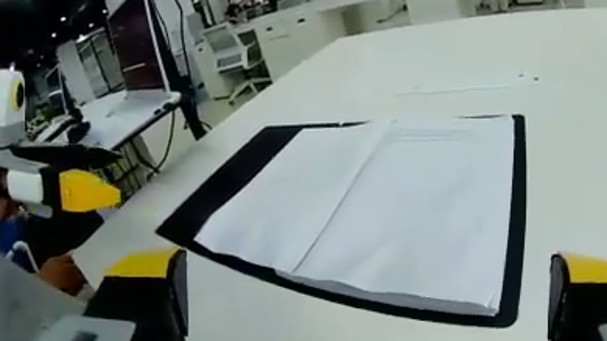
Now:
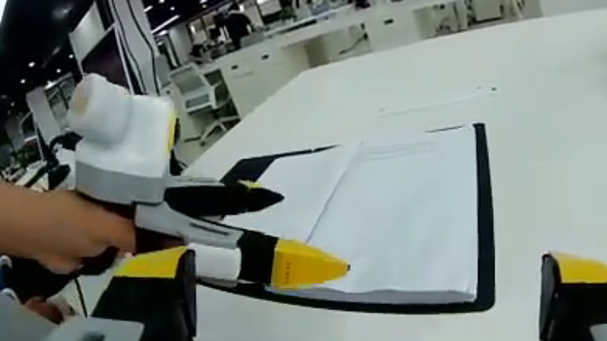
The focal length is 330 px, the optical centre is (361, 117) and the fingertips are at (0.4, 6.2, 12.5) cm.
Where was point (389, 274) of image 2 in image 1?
[412, 272]
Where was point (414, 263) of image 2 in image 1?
[440, 261]
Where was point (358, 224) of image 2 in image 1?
[383, 211]
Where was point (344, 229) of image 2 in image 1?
[368, 215]
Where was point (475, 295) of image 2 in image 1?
[497, 309]
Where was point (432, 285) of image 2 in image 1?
[453, 293]
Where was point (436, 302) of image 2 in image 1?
[456, 312]
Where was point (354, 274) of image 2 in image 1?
[372, 268]
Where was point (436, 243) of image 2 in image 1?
[465, 241]
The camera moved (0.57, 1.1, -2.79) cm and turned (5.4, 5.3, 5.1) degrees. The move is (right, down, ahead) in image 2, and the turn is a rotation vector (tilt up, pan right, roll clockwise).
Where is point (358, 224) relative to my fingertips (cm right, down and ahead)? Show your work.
Match in image 1: (383, 211)
Lens distortion: small
With the camera's turn undone = (383, 211) rotated by (-5.4, -5.3, -5.1) degrees = (363, 244)
Parallax in y = 244 − 224 = 20 px
Pixels from centre = 244 − 117 = 127 px
Depth = (focal length × move down − pixels from centre × move ahead) ÷ parallax = (330 × 1.1 − 127 × (-2.79)) ÷ 20 = (363 − (-354.33)) ÷ 20 = 717.33 ÷ 20 = 35.9 cm
Right of the camera ≈ -0.4 cm
Down from the camera ≈ 12.1 cm
From the fingertips = (right, down, depth) − fingertips = (-0.4, 12.1, 35.9) − (0.4, 6.2, 12.5) = (-0.8, 5.9, 23.4) cm
Between the fingers? no
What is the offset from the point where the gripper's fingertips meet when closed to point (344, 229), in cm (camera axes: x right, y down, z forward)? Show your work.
Match in image 1: (368, 215)
Lens distortion: too large to triangulate
Estimated depth ≈ 34.9 cm
Right of the camera ≈ -1.9 cm
Down from the camera ≈ 12.4 cm
From the fingertips = (right, down, depth) − fingertips = (-1.9, 12.4, 34.9) − (0.4, 6.2, 12.5) = (-2.3, 6.2, 22.4) cm
Between the fingers? no
